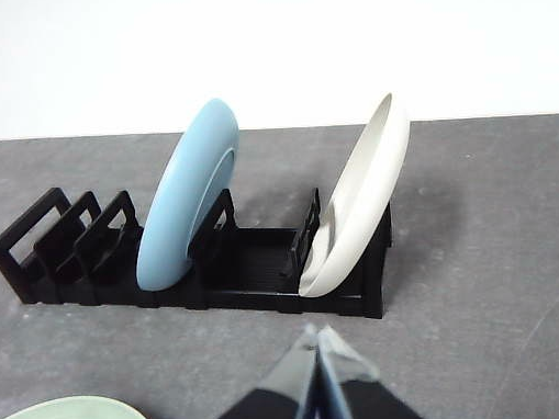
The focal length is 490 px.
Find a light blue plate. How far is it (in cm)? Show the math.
Position in the image: (201, 166)
Edge pixels: (145, 290), (228, 107)
Apparent size = √((228 − 145)² + (290 − 107)²) = 201 px
Physical size ≈ 18.4 cm
Distance = focal length × physical size / apparent size = 490 × 18.4 / 201 = 44.9 cm
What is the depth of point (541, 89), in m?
0.72
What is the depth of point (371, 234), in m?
0.38
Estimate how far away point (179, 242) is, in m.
0.43
